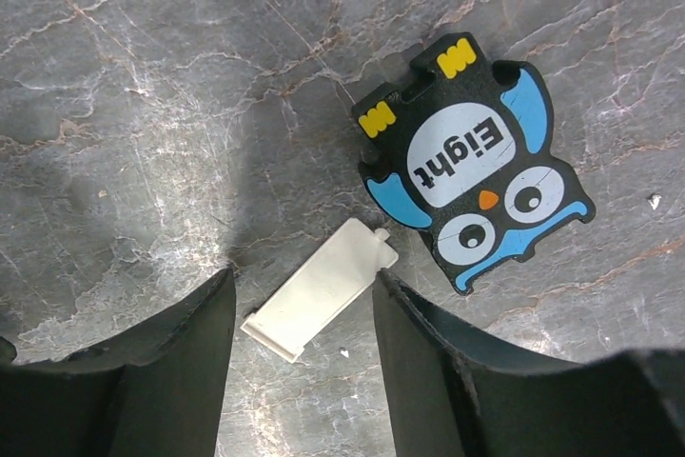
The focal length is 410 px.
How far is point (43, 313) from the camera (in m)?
0.160
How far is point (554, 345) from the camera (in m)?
0.165
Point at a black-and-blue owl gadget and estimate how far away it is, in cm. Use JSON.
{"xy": [466, 180], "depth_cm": 11.8}
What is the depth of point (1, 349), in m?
0.155
